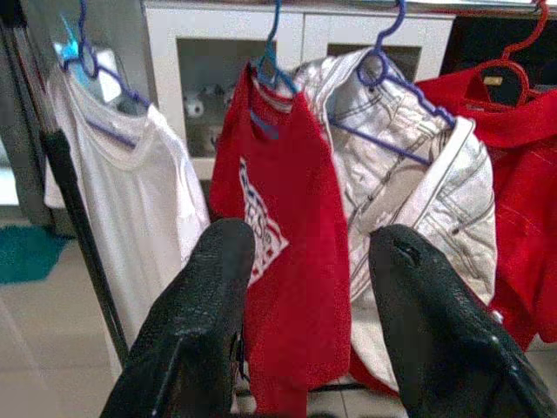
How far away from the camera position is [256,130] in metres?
0.425

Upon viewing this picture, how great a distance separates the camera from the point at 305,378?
389 millimetres

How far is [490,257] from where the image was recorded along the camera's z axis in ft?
1.334

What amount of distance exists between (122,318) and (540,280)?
0.605 meters

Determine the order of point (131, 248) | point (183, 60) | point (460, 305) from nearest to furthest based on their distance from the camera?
point (460, 305) < point (131, 248) < point (183, 60)

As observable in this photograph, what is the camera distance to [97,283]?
494mm

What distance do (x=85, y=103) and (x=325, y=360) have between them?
0.391m

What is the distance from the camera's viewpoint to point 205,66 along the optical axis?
918 mm

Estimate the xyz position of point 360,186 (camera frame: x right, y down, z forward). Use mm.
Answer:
(104, -30, 478)

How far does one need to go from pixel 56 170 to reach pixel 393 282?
1.404ft

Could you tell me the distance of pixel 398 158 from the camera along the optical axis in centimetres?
43.5

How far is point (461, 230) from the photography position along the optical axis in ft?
1.291

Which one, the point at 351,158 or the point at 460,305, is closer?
the point at 460,305

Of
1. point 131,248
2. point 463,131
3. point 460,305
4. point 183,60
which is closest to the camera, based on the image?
point 460,305

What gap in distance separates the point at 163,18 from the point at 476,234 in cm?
78.5

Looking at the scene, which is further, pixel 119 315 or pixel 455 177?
pixel 119 315

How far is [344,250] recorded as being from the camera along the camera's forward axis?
13.27 inches

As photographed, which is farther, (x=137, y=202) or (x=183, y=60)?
(x=183, y=60)

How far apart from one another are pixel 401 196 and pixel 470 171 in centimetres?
8.1

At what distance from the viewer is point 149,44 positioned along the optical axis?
32.32 inches

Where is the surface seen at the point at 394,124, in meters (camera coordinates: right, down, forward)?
(0.139, -0.106, 0.443)

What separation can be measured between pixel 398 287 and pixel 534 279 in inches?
19.43

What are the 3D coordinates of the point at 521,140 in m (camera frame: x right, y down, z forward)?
(0.284, -0.082, 0.421)
